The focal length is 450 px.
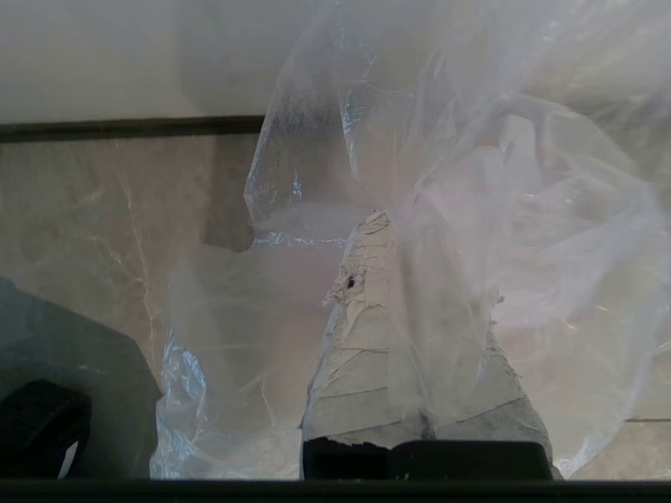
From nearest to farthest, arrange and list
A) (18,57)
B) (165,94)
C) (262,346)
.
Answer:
(18,57), (165,94), (262,346)

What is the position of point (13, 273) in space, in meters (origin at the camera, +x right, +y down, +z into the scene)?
(-0.398, 0.027, 0.580)

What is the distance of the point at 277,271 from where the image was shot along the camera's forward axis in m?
0.54

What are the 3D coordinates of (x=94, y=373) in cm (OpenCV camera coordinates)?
(-30.0, 15.2, 57.9)

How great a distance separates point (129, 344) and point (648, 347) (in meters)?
0.64

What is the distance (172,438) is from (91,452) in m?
0.11

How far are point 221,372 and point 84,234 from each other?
0.24 metres

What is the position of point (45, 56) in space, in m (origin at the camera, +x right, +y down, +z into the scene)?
(-0.209, -0.140, 0.336)

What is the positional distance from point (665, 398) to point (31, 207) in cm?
81.3

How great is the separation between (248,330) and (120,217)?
8.30 inches

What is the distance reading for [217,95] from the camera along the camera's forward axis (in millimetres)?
438

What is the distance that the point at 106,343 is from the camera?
57.7cm

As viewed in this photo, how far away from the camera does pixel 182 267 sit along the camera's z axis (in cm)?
56.5

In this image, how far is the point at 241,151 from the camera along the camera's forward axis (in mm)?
553

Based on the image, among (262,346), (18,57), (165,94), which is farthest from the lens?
(262,346)

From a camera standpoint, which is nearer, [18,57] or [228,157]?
[18,57]

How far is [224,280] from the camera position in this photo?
559mm

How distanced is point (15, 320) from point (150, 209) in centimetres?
22.1

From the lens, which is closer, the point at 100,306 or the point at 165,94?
the point at 165,94

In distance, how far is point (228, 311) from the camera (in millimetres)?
555

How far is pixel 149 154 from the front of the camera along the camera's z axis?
0.56m

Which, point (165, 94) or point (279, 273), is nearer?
point (165, 94)

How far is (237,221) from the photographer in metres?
0.56
